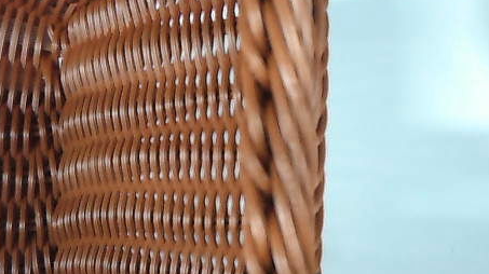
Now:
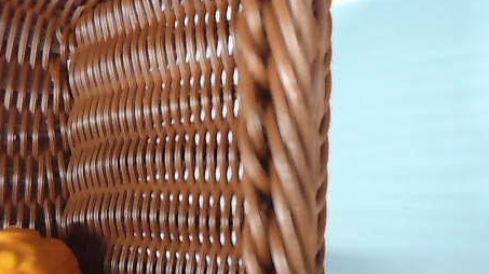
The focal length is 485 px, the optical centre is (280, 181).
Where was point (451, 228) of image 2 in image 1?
hidden
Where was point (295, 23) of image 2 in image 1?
moved
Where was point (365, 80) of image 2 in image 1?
hidden
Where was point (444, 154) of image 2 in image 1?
hidden
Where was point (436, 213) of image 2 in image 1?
hidden
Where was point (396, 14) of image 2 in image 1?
out of view
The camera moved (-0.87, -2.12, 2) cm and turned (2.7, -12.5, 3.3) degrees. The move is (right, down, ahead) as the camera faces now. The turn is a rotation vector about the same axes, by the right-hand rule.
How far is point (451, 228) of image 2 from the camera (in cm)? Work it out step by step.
In image 1: hidden, so can't triangulate
Estimated depth ≈ 27.7 cm
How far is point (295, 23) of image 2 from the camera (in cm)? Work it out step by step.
In image 1: it moved, so can't triangulate
Estimated depth ≈ 9.2 cm
